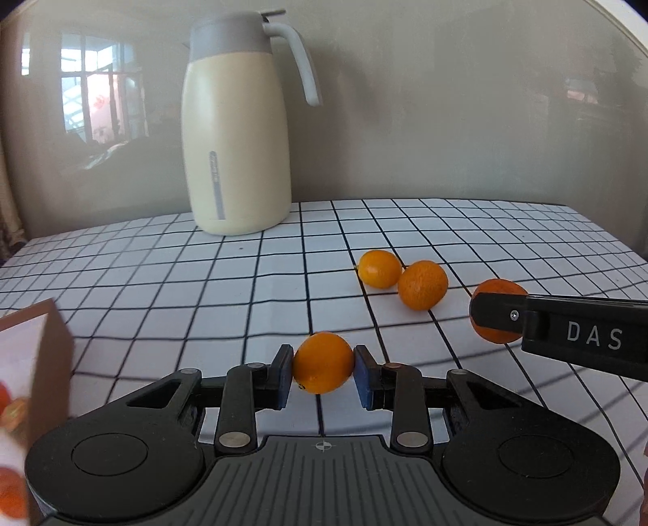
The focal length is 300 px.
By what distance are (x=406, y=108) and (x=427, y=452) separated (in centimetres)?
47.5

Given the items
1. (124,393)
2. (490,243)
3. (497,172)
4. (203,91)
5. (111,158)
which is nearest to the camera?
(124,393)

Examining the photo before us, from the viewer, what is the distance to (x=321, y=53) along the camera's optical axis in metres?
0.352

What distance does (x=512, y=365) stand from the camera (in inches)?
6.86

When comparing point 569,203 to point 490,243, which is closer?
point 490,243

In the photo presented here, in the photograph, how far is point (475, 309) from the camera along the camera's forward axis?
0.148 metres

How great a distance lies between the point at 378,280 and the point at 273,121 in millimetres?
215

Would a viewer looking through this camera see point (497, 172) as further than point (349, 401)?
Yes

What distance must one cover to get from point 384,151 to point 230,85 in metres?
0.266

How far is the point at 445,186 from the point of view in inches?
18.74

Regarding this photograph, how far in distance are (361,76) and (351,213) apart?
0.215m

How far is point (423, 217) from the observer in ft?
1.270

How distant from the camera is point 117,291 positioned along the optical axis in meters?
0.253

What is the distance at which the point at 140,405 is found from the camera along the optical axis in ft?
0.231

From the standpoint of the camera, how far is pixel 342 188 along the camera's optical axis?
1.529ft

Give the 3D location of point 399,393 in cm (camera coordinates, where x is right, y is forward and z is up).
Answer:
(2.2, 8.2, -3.4)

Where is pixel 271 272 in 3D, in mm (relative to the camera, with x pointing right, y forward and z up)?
(-48, 279, 5)

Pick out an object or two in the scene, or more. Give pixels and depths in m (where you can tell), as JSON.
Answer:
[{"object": "box", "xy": [39, 360]}, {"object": "kumquat", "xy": [322, 362], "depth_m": 0.132}]
